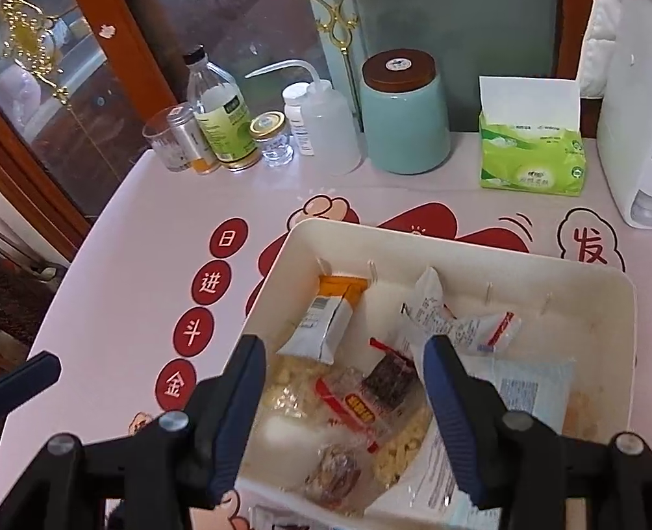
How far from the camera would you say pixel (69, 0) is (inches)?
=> 18.7
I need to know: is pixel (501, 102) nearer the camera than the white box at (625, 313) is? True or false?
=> false
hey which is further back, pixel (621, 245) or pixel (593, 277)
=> pixel (621, 245)
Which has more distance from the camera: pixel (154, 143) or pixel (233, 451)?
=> pixel (154, 143)
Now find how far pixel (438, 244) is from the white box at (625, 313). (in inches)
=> 6.8
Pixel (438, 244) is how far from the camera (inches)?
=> 12.8
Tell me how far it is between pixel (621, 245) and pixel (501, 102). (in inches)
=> 8.6
